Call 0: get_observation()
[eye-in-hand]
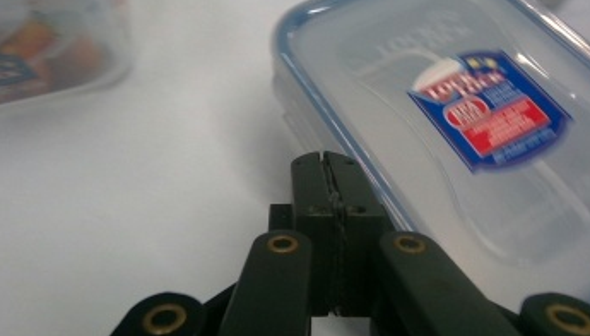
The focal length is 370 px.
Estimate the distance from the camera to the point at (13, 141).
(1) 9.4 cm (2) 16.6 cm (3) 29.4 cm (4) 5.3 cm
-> 2
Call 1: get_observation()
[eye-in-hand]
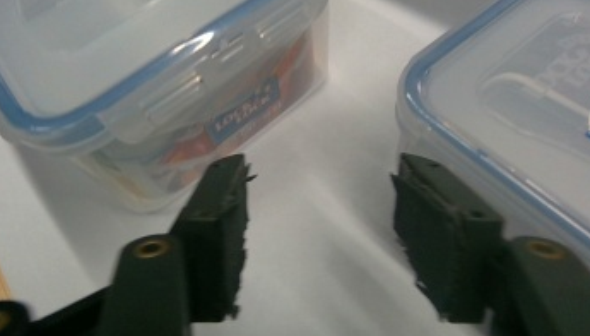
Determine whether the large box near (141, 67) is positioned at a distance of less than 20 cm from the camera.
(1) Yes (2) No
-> 1
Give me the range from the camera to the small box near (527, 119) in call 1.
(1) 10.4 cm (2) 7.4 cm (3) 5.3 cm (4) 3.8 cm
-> 1
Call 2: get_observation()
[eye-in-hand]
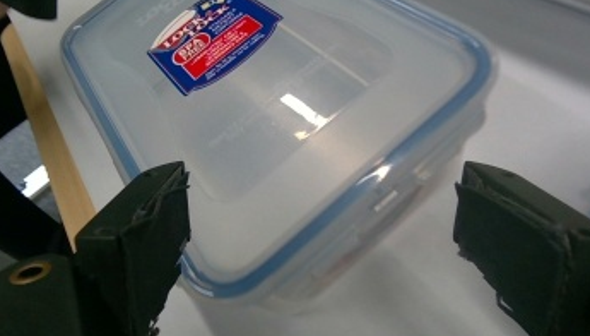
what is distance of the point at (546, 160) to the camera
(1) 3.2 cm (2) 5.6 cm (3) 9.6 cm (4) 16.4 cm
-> 4
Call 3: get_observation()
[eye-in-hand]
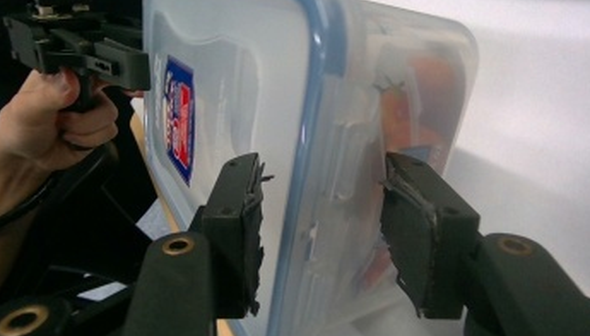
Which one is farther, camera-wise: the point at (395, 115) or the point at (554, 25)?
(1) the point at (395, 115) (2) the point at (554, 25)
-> 2
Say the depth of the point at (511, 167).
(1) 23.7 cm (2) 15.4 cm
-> 2
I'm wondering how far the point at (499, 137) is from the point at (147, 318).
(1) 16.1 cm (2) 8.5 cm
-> 1
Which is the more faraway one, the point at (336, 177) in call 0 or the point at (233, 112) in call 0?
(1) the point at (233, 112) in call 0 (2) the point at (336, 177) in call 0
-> 1
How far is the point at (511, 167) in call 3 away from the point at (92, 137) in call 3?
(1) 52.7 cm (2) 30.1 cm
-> 2
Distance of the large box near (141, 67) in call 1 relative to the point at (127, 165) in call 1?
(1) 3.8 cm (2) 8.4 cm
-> 1
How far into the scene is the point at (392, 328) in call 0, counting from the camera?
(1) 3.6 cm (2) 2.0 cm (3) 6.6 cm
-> 3
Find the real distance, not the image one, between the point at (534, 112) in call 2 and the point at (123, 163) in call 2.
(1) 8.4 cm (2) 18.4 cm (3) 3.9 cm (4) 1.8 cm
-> 2
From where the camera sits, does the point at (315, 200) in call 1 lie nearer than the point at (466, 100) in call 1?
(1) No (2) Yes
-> 1
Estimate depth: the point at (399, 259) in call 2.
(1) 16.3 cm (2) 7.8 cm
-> 1
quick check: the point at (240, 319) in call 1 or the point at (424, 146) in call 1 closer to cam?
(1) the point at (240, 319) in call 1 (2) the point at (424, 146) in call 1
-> 2
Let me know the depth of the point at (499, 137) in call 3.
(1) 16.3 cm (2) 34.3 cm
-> 1
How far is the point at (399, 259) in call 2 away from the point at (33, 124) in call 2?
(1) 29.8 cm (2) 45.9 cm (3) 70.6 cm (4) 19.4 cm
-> 1
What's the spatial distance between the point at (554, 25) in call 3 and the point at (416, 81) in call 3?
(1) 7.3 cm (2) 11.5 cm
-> 2
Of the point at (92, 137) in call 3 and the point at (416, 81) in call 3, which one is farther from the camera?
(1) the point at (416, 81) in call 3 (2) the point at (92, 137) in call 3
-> 2
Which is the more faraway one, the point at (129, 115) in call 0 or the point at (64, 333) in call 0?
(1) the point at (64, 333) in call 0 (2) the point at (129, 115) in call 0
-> 2
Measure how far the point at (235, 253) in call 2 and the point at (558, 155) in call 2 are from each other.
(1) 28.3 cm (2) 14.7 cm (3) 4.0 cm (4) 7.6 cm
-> 2
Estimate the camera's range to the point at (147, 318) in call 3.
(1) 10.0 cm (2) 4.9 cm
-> 2
